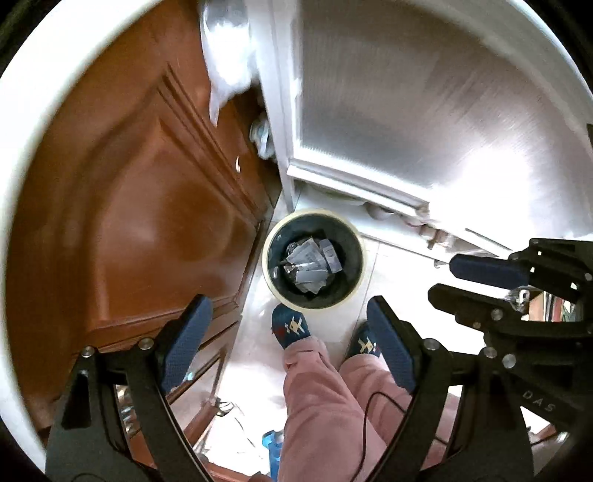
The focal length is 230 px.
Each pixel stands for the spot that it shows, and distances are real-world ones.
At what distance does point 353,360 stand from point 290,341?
0.687ft

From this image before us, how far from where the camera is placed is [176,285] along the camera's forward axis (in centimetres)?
28.9

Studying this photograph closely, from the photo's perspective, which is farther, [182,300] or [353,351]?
[353,351]

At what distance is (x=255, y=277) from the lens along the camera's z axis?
2.543 feet

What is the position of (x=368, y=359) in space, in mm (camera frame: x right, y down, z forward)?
(231, 374, 588)

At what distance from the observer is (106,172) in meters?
0.115

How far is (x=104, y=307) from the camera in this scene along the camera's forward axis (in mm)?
147

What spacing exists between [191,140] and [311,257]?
1.686 feet

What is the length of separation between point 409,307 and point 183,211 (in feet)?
2.558

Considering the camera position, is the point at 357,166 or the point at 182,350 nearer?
the point at 182,350

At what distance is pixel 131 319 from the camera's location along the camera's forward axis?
0.192 metres

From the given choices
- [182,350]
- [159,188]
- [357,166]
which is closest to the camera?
[182,350]

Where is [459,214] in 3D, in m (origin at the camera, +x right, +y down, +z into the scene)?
(0.285, -0.036, 0.311)

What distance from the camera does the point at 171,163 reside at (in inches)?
7.41

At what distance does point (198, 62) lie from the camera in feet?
0.470

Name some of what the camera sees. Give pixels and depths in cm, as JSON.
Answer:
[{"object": "round trash bin", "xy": [312, 258], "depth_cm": 66.3}, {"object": "wooden door", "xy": [141, 208], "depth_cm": 17.2}]

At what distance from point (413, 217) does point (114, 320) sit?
433 millimetres

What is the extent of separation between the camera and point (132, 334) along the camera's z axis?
19.7 centimetres
